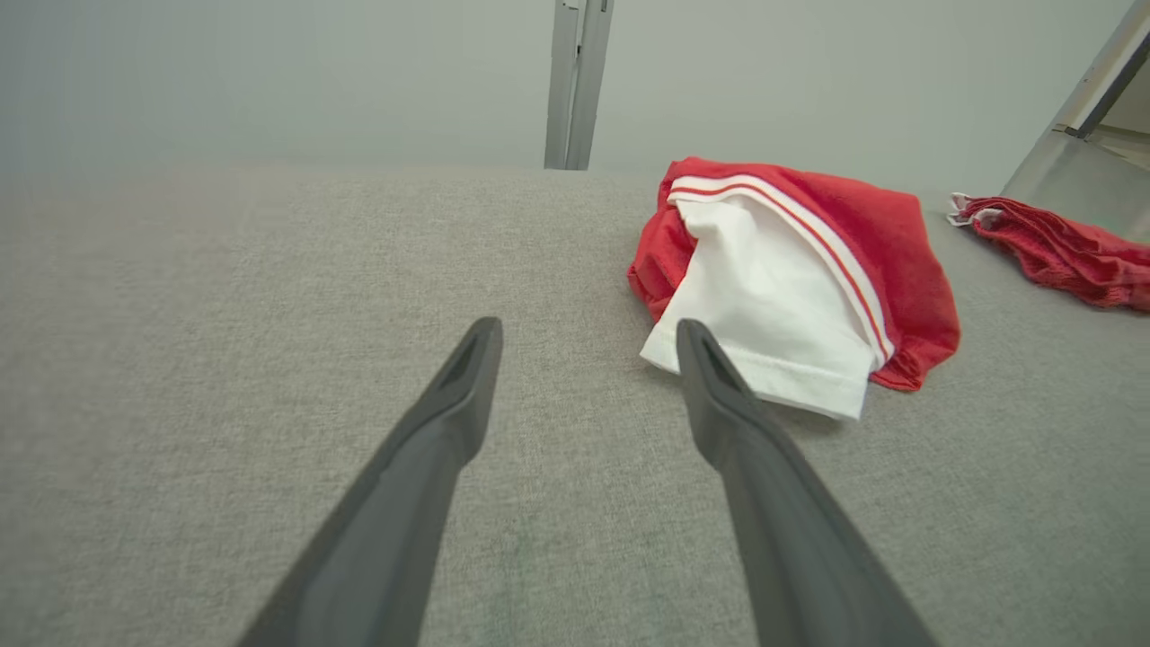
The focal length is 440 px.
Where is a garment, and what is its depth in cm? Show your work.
Pixel: (784, 254)
Endpoints: (639, 245), (958, 327)
Span in pixels = sqrt((958 - 639)^2 + (327 - 245)^2) = 329 px
Physical span: about 17.3 cm
Depth = focal length * physical span / span in pixels = 440 * 17.3 / 329 = 23.1 cm
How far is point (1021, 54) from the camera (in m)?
0.737
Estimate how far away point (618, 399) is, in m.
0.206
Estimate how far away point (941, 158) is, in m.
0.859
